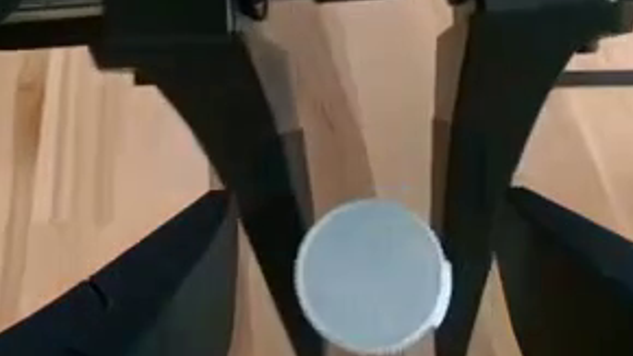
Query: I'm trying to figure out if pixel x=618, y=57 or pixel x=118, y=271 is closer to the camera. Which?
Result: pixel x=118, y=271
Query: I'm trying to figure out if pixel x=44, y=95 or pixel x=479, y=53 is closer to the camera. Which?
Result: pixel x=479, y=53
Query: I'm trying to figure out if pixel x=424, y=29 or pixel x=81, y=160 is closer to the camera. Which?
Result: pixel x=81, y=160
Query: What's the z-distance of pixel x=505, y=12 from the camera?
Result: 12.7 cm
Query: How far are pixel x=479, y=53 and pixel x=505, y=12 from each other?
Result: 0.9 cm
